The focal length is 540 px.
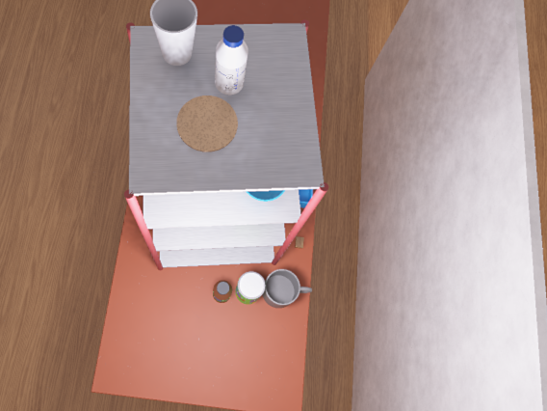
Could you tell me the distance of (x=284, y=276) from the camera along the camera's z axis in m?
1.46

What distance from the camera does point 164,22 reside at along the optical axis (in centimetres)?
84.7

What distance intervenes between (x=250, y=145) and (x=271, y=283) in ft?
2.15

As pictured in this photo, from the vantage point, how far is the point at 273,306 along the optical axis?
1.42m

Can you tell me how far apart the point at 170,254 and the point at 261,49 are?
69.6cm

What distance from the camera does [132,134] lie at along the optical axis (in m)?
0.85

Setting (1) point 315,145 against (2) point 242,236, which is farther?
(2) point 242,236

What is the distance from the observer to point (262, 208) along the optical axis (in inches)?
41.71

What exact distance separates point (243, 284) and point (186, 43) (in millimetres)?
663

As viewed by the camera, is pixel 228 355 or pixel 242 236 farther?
pixel 228 355

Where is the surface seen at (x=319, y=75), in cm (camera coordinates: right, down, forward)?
(13.9, -39.4, 165.0)

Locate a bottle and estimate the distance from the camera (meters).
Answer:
(221, 291), 1.324 meters

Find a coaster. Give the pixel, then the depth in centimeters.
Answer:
[207,123], 86.4 centimeters

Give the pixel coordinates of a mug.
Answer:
(282, 288)

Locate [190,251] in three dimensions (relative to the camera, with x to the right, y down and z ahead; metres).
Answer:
(-0.222, 0.122, 1.443)

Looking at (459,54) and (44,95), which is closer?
(459,54)

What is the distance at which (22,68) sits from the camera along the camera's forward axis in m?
2.29

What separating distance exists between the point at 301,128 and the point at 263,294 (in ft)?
2.11

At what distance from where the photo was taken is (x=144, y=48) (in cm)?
89.3

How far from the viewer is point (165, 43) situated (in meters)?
0.82
